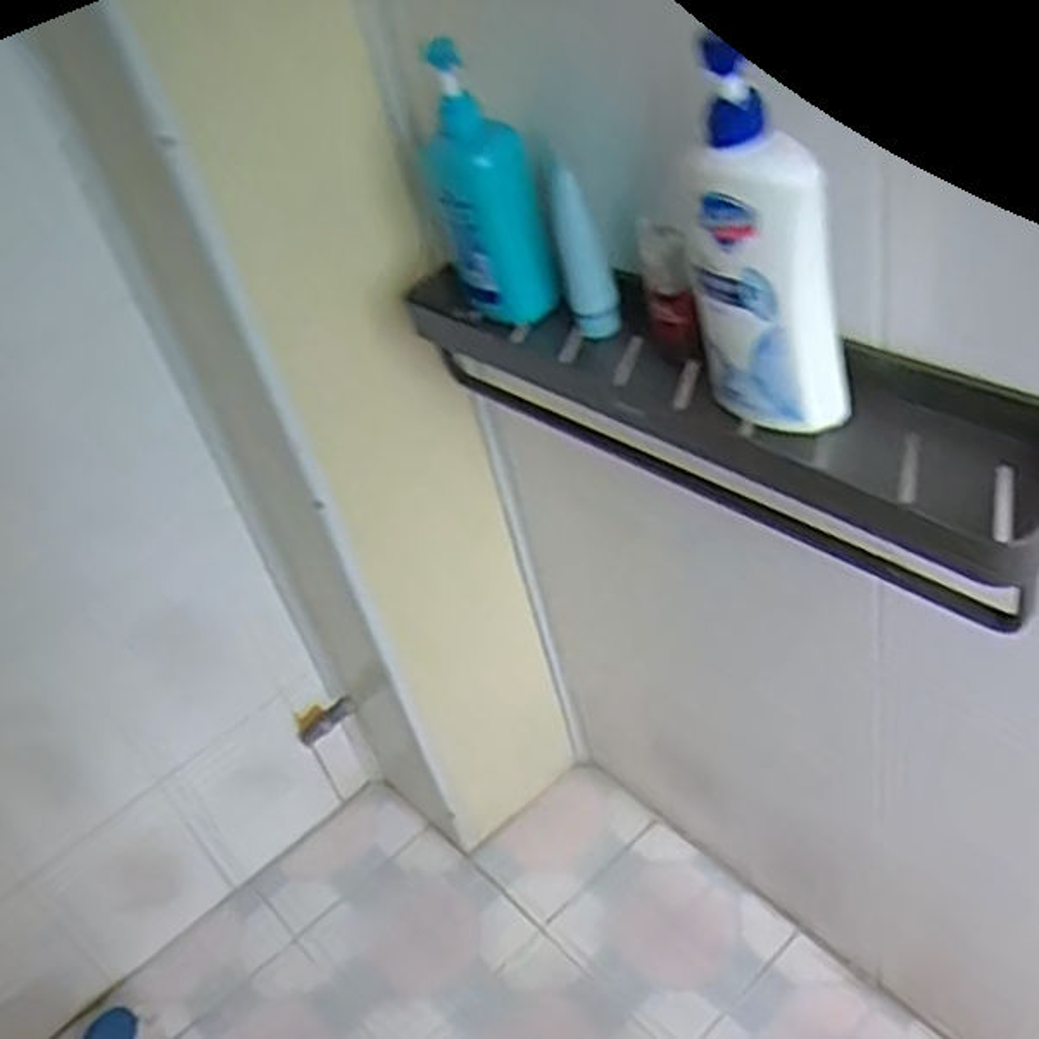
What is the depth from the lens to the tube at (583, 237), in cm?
86.7
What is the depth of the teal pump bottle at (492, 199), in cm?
89.4
